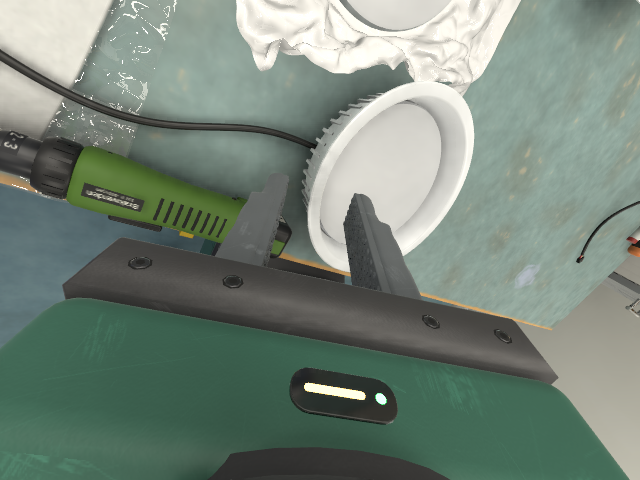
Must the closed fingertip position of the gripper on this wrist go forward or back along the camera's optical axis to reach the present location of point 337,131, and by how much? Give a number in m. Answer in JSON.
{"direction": "forward", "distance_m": 0.022}

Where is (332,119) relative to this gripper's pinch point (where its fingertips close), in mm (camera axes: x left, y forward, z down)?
(-11, 35, -67)

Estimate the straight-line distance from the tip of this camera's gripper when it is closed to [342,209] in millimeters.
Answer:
66

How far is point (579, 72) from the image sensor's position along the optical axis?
318mm

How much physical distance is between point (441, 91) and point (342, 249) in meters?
0.147

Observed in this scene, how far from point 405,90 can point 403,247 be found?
0.152 meters

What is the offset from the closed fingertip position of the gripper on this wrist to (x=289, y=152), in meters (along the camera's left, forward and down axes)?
(0.023, 0.053, -0.047)

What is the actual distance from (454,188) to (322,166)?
6.05 inches

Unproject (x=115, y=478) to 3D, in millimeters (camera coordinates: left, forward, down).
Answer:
(25, 36, 30)

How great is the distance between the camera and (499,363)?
68mm

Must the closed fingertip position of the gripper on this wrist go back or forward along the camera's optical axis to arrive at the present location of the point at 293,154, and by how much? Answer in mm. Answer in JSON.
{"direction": "forward", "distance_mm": 55}

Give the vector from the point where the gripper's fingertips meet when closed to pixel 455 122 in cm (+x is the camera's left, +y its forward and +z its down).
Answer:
(-11.1, 5.0, -7.0)

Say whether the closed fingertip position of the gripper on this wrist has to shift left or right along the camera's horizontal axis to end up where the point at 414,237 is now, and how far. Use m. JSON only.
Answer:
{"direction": "right", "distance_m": 0.098}

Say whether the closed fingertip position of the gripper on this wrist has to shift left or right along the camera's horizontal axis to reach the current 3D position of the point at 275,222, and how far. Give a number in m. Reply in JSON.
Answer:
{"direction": "left", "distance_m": 0.018}

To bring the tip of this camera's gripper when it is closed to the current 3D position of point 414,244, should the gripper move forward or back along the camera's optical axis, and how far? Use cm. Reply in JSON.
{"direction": "forward", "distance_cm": 11.2}

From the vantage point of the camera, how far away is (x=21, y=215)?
2.699 feet

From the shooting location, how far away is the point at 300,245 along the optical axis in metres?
0.293

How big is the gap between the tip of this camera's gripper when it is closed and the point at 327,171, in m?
0.024

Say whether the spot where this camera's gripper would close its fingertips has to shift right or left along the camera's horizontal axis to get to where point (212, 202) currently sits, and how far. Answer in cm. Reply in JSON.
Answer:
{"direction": "left", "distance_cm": 7.4}

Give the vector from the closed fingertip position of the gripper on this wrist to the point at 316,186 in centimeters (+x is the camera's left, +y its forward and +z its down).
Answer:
(0.1, 1.2, -1.2)
